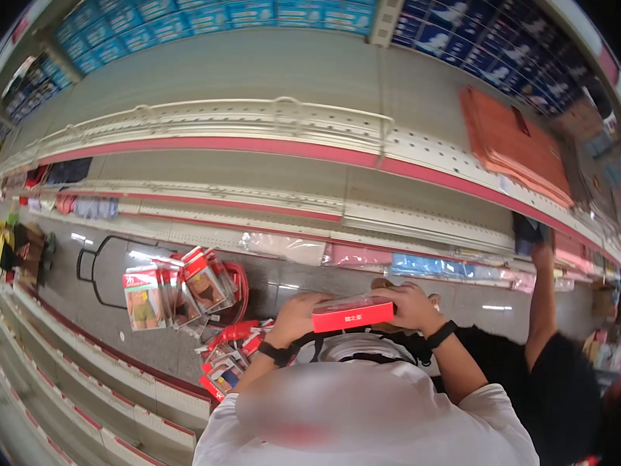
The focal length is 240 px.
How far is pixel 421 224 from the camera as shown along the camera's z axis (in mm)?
641

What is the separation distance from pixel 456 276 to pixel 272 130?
4.742 ft

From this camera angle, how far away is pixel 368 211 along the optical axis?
2.078 feet

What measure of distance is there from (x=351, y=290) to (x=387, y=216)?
0.950 metres

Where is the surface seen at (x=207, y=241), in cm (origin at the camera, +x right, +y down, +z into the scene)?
(-58.8, 4.5, 127.8)

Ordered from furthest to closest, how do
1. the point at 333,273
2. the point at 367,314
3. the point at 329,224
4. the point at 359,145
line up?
the point at 333,273 > the point at 329,224 > the point at 367,314 > the point at 359,145

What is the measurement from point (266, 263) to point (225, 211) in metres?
0.592

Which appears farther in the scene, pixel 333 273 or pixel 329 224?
pixel 333 273

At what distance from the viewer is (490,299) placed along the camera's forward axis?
1644mm

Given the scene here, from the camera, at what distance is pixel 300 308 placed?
474 mm

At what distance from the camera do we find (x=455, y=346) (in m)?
0.352

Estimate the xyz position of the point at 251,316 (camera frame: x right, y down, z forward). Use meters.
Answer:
(-0.354, 0.500, 1.354)

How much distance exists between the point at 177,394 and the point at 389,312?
1400mm

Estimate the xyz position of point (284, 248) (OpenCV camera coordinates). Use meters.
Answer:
(-0.128, 0.077, 1.165)

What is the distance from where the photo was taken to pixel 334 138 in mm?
304

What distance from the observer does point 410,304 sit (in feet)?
1.359

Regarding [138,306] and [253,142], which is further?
[138,306]

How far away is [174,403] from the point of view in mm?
956

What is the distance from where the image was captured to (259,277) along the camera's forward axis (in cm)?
145.8

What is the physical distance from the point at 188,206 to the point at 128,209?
36.9 centimetres

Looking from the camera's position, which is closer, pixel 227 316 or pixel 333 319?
pixel 333 319

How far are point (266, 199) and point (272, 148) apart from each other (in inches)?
12.25

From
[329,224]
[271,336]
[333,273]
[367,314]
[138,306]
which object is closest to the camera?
[367,314]
